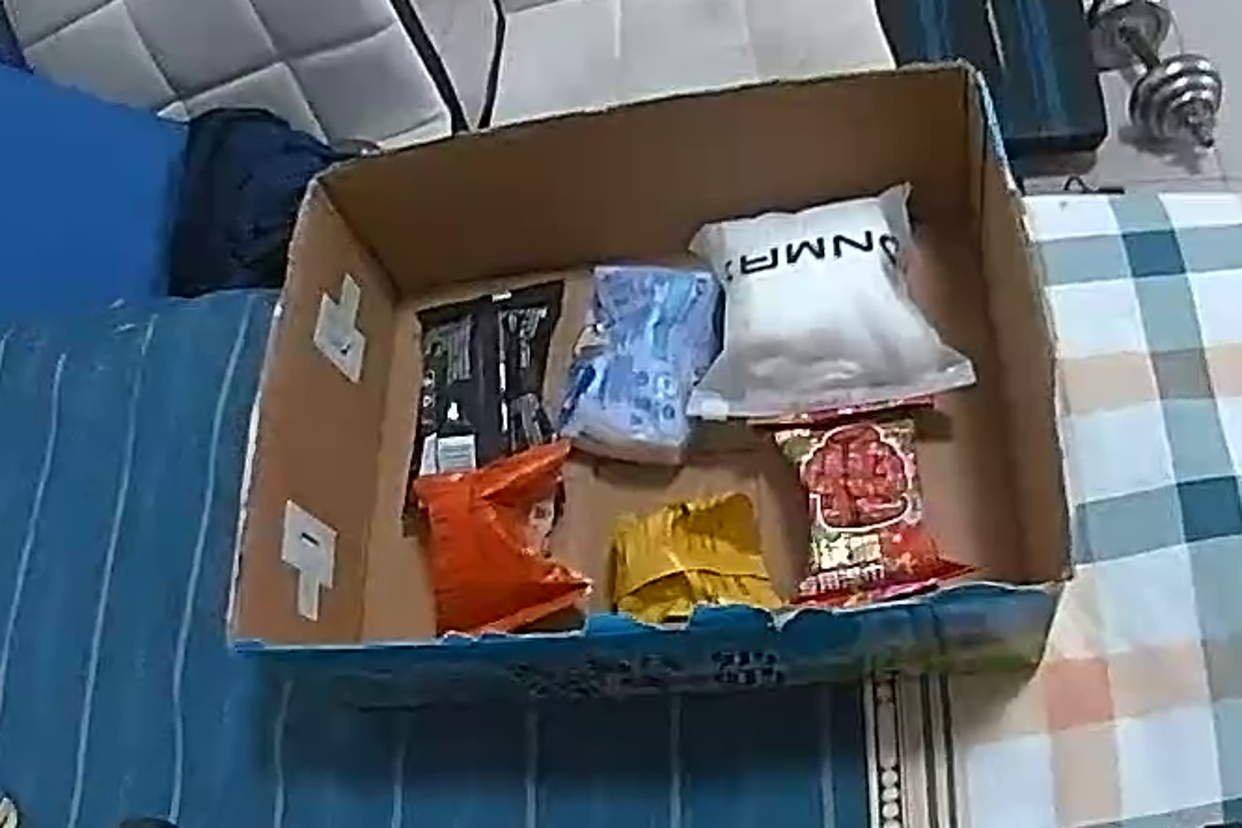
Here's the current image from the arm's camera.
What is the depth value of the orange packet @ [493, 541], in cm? 51.6 cm
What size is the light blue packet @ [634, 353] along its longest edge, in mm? 97 mm
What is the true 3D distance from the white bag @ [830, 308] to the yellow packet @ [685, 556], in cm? 13.0 cm
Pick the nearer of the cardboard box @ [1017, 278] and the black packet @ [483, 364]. the cardboard box
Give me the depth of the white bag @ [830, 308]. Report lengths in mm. 514 mm
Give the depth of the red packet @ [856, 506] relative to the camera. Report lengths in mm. 497 mm
